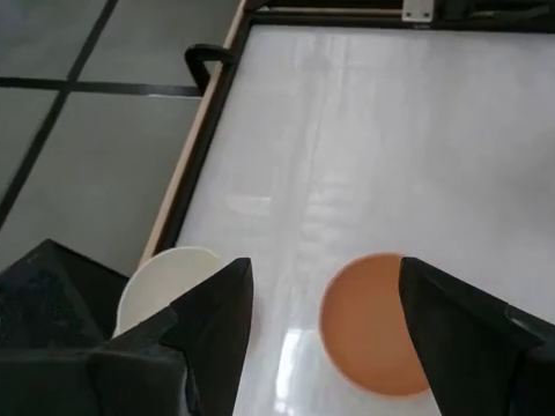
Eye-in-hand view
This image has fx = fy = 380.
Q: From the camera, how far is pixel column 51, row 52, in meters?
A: 2.193
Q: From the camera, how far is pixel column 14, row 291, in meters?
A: 0.926
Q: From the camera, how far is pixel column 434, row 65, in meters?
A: 0.623
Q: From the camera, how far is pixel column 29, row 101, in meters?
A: 2.027
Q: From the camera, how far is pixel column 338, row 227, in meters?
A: 0.529
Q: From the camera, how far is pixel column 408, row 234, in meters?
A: 0.507
